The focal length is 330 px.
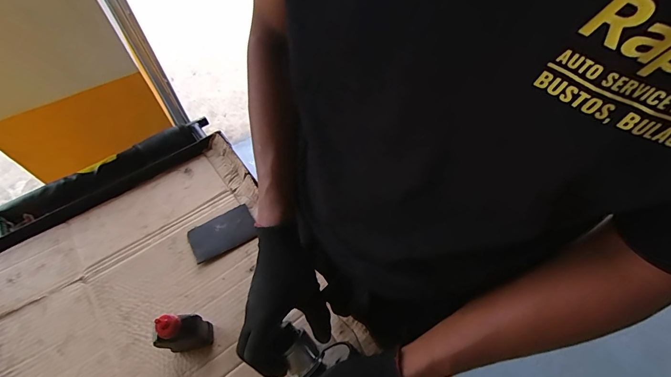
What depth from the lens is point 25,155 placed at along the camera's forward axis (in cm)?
78.4

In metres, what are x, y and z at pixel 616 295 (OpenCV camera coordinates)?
(0.232, 0.088, 0.268)

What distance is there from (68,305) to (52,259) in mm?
98

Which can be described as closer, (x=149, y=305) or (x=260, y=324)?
(x=260, y=324)

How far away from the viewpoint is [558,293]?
0.954 ft

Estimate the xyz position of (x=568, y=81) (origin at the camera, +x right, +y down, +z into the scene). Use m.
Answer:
(0.119, -0.055, 0.167)

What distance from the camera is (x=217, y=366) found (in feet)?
1.542

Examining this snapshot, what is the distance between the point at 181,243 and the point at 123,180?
0.178 meters

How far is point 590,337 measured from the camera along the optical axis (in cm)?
28.4

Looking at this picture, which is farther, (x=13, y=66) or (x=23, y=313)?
(x=13, y=66)

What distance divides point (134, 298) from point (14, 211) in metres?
0.326

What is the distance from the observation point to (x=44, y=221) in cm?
57.0

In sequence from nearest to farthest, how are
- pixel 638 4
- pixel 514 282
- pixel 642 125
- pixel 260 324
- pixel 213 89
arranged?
pixel 638 4, pixel 642 125, pixel 514 282, pixel 260 324, pixel 213 89

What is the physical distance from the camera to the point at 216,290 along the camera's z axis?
53.0cm

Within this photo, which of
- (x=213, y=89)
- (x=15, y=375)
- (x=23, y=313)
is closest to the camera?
(x=15, y=375)

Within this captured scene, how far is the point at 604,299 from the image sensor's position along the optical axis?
10.73 inches

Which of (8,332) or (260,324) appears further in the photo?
(8,332)

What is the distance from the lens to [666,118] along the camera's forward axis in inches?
6.33

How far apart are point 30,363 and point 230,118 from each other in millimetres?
1598

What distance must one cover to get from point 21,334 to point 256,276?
1.202 feet

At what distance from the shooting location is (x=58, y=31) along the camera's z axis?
37.05 inches

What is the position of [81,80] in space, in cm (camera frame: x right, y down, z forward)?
(-88.0, -37.5, 112.8)

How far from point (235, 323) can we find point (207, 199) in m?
0.240
